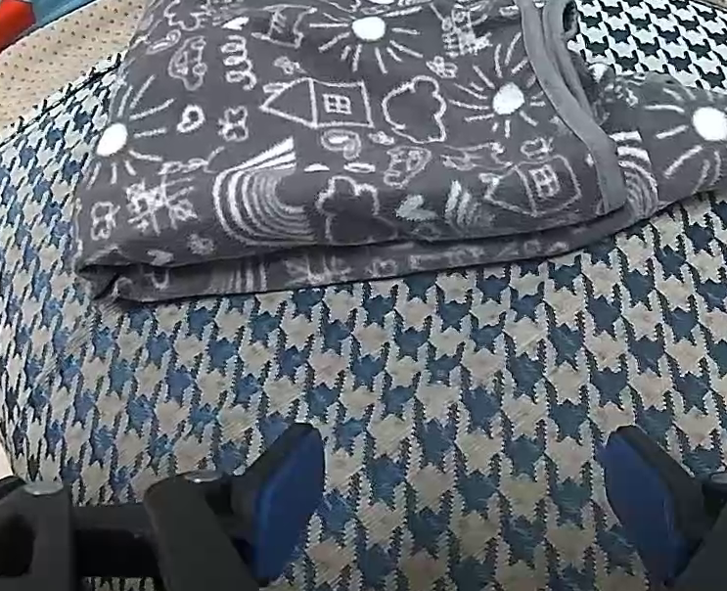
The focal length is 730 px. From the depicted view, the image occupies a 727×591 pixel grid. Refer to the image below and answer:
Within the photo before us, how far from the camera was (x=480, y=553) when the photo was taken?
234 mm

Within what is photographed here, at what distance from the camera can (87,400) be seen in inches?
12.45

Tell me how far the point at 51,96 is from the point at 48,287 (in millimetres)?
193

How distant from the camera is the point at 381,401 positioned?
28.1cm

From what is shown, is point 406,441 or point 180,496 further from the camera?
point 406,441

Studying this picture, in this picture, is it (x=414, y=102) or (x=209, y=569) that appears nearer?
(x=209, y=569)

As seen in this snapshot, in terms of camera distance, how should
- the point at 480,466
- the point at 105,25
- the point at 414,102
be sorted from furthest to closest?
the point at 105,25
the point at 414,102
the point at 480,466

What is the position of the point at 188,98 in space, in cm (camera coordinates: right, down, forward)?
(-8.4, -9.1, 32.9)

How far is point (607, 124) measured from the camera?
30.2 cm

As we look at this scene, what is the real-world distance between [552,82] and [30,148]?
1.127 feet

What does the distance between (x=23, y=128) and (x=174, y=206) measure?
264 millimetres

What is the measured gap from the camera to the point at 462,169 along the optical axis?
10.94 inches

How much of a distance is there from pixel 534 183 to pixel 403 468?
11.7 centimetres

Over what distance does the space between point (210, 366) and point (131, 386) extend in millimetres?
39

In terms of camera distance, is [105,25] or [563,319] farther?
[105,25]

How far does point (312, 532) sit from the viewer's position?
0.250 meters

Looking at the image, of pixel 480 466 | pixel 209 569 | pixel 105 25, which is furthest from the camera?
pixel 105 25

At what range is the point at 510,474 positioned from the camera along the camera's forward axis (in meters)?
0.252

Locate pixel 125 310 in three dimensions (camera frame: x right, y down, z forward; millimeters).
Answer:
(-117, 8, 344)

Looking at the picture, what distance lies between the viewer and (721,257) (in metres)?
0.298

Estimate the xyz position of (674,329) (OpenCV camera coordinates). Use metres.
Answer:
(0.127, 0.015, 0.280)

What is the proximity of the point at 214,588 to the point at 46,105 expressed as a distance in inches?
19.49

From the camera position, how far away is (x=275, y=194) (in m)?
0.280
